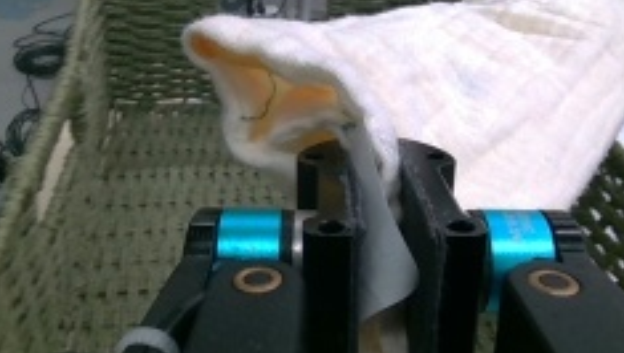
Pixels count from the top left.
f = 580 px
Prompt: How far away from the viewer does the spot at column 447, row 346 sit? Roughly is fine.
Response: 8 cm

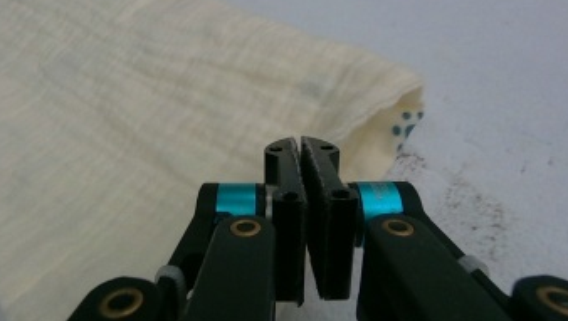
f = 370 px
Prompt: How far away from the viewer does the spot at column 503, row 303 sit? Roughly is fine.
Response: 6 cm

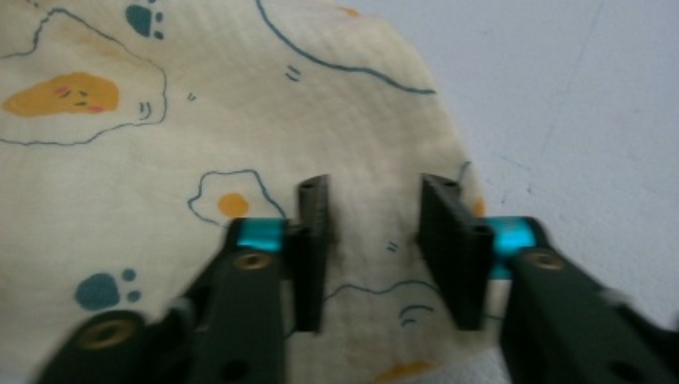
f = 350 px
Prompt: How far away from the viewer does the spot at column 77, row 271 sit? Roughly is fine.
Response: 10 cm

